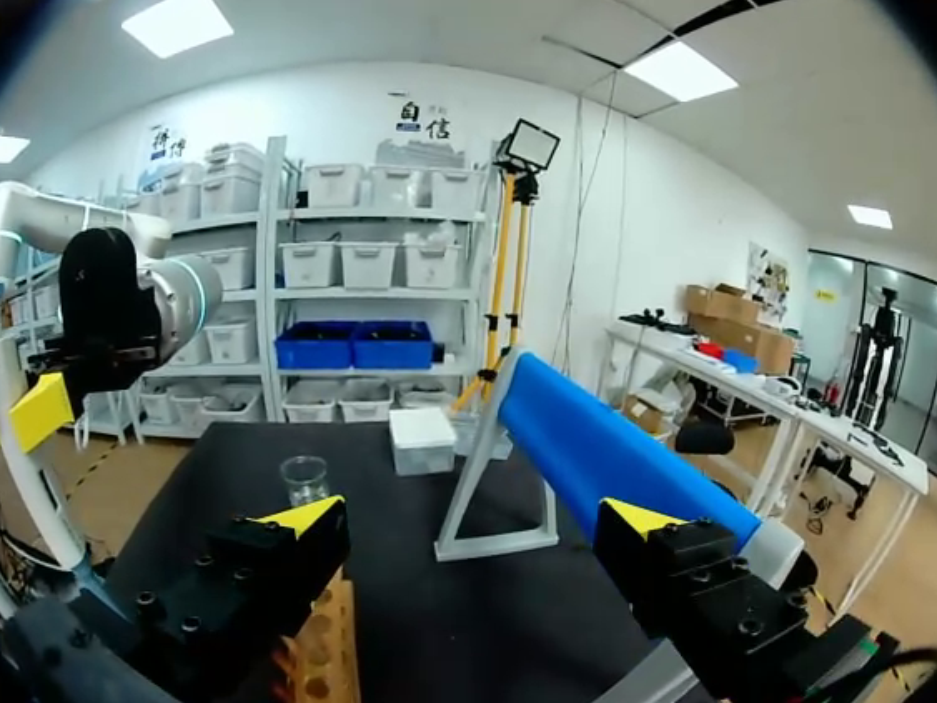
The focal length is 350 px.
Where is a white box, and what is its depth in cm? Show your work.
Location: (423, 435)
Endpoints: (392, 444), (457, 436)
Apparent span = √((457 − 392)² + (444 − 436)²) = 65 px
Actual span ≈ 10.8 cm
Distance from the camera = focal length × actual span ÷ apparent span = 350 × 10.8 ÷ 65 = 58.2 cm
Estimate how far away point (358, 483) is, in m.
0.54
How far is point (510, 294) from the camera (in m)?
2.35
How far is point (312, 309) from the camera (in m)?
2.13
